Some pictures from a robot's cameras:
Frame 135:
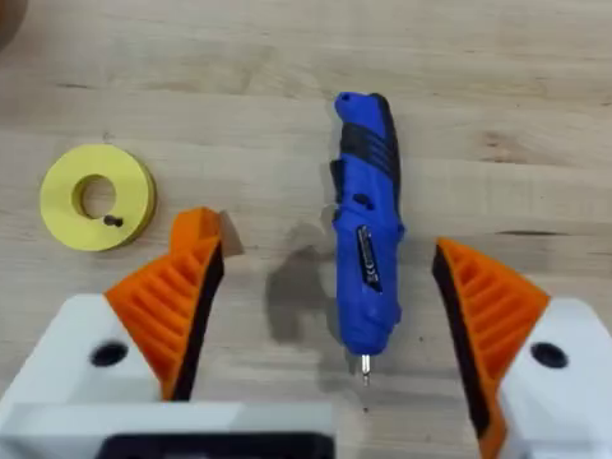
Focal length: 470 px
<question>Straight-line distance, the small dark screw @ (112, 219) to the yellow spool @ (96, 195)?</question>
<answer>1.7in</answer>
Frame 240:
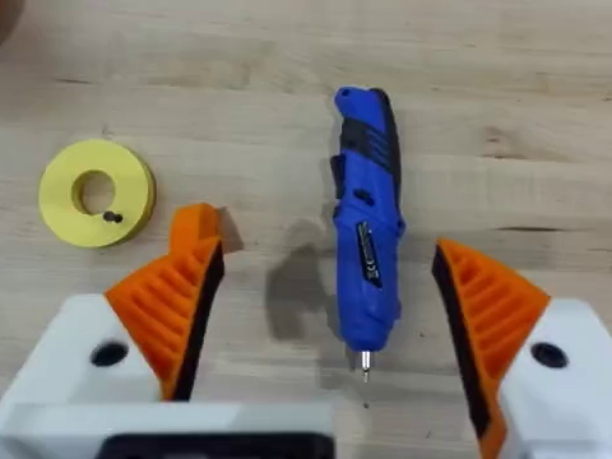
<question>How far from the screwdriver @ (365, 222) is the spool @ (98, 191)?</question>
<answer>8.9in</answer>
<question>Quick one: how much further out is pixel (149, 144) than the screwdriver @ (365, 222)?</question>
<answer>2.1in</answer>
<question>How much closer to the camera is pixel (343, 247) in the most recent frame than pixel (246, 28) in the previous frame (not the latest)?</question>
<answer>2.3in</answer>
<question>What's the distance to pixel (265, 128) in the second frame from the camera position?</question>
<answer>15.7in</answer>
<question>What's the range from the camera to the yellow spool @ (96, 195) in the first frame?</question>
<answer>15.7in</answer>
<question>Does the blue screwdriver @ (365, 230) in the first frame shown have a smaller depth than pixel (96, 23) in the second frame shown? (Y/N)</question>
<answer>Y</answer>
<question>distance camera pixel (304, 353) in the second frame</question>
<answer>15.1in</answer>
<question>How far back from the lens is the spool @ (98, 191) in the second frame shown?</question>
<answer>15.6in</answer>
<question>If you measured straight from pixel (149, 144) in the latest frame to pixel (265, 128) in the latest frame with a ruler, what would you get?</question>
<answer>3.9in</answer>
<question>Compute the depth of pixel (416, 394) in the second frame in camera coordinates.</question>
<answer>14.9in</answer>
